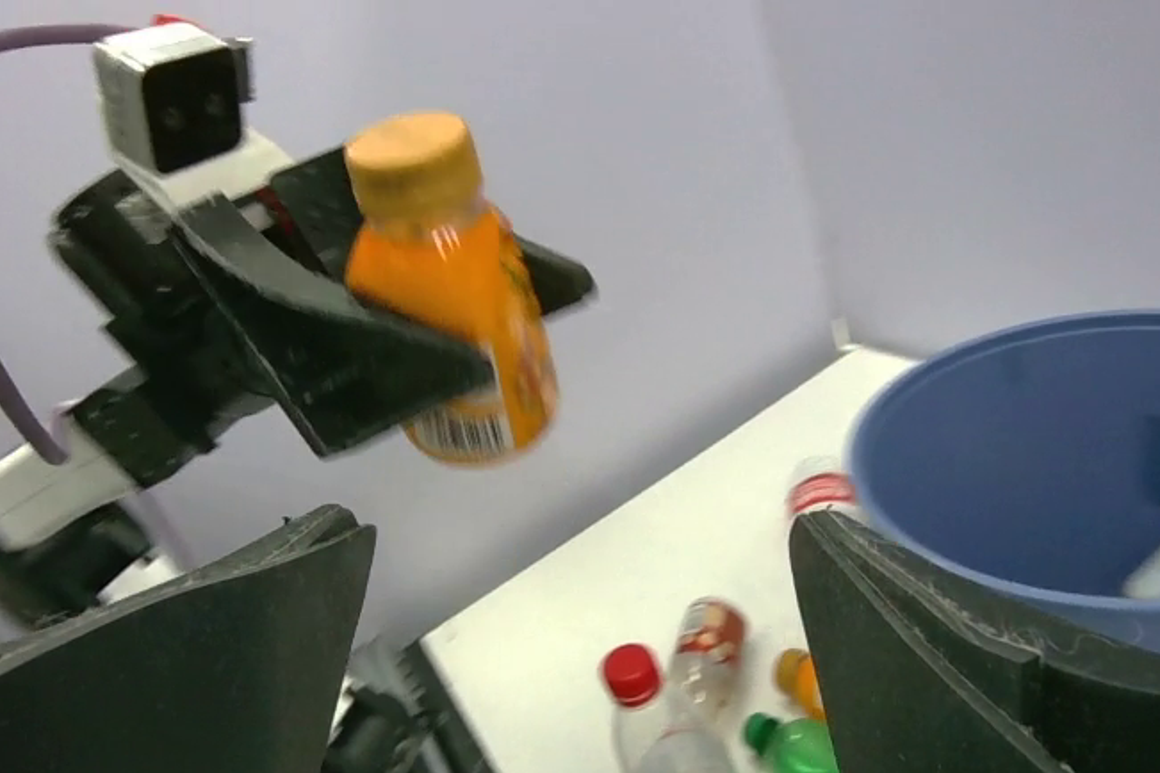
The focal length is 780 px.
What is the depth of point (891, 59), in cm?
79.7
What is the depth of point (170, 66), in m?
0.262
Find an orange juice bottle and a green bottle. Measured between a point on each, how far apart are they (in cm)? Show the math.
Orange juice bottle: pixel (439, 266), depth ≈ 23.5 cm
Green bottle: pixel (795, 748), depth ≈ 54.8 cm
Difference across the image ≈ 33.7 cm
Depth difference = 54.8 - 23.5 = 31.3 cm
Straight-line distance = √(difference across the image² + depth difference²) = √(33.7² + 31.3²) = 46.0 cm
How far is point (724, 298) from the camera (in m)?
1.003
